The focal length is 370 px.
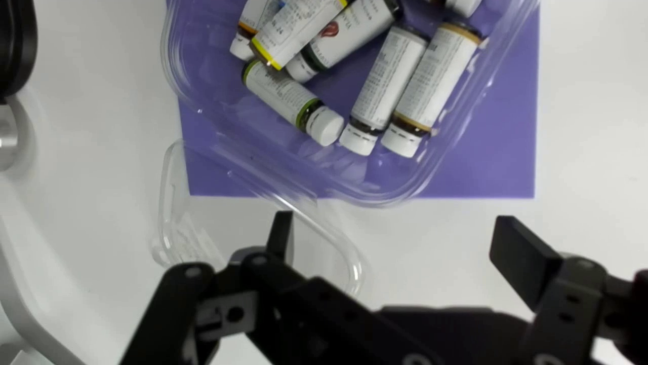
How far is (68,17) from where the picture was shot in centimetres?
34.8

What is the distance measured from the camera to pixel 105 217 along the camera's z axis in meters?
0.376

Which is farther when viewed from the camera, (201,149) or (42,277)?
(42,277)

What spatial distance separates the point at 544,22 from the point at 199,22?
239 mm

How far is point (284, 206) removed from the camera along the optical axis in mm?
290

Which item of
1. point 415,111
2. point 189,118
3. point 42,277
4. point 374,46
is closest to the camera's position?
point 415,111

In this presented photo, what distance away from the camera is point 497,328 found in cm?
9.1

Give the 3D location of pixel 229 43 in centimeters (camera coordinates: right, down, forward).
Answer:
(-7.4, -10.7, 28.3)

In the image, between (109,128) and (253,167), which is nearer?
(253,167)

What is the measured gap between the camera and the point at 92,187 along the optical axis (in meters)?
0.376

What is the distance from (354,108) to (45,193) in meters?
0.375

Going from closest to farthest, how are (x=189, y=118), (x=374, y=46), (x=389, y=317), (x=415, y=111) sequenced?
(x=389, y=317), (x=415, y=111), (x=374, y=46), (x=189, y=118)

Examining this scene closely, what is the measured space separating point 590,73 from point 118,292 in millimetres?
443

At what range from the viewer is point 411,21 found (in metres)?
0.222

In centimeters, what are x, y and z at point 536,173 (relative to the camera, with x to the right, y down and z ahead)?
(12.5, -0.6, 22.0)

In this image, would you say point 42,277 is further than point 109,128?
Yes

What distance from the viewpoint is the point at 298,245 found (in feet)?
0.957

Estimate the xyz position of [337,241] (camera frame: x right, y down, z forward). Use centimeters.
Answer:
(0.8, 4.2, 27.8)

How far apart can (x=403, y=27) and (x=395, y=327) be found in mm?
181

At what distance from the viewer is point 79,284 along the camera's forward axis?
0.413 metres

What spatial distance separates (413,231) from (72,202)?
14.00 inches

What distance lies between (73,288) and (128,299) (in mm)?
87

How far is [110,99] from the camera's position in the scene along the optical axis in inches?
13.59
